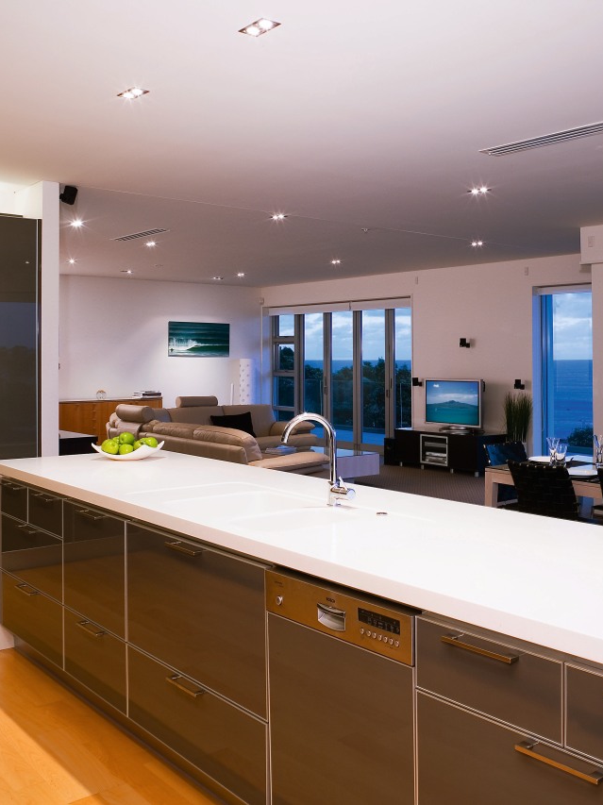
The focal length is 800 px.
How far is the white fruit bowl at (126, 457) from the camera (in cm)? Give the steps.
Endpoints: (93, 447), (162, 445)
True size ~ 36.2 cm
Apparent size = sqrt((162 - 93)**2 + (447 - 445)**2) = 69 px
Distance from the camera = focal length * true size / apparent size = 800 * 36.2 / 69 = 419.7 cm
